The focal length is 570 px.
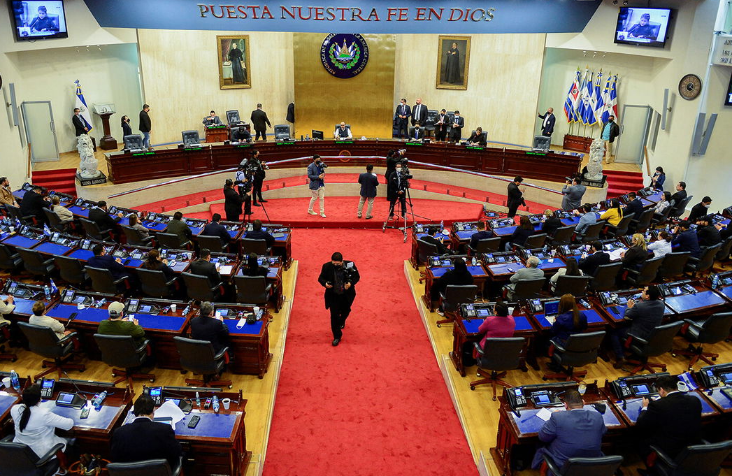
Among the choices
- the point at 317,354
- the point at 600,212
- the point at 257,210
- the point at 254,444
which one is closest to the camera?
the point at 254,444

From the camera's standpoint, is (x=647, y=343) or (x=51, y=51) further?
(x=51, y=51)

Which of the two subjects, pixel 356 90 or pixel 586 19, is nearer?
pixel 586 19

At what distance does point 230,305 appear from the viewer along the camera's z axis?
26.5 ft

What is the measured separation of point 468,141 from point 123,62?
1146 centimetres

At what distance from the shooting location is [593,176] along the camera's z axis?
1548cm

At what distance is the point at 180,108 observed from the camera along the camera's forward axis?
19.1 meters

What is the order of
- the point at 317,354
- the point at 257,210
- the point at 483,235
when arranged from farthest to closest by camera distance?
the point at 257,210 > the point at 483,235 > the point at 317,354

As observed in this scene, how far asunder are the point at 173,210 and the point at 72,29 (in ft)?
19.8

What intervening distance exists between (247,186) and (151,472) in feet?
28.9

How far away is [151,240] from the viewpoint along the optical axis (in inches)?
436

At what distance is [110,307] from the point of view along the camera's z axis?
7.08m

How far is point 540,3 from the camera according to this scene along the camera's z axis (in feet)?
53.3

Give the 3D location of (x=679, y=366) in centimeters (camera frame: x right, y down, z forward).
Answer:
(448, 184, 831)

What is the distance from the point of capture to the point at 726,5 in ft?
44.2

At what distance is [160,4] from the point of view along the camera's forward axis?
15851mm

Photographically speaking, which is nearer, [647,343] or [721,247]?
[647,343]

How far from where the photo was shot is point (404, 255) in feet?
40.4

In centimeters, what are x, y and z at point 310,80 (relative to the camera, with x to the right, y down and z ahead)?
(-192, -545, 1980)

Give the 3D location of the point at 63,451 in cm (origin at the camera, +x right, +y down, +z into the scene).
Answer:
(-297, 210, 559)

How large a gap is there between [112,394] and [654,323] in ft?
22.2

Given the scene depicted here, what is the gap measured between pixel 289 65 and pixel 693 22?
12354mm

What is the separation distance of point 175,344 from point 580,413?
16.3 ft
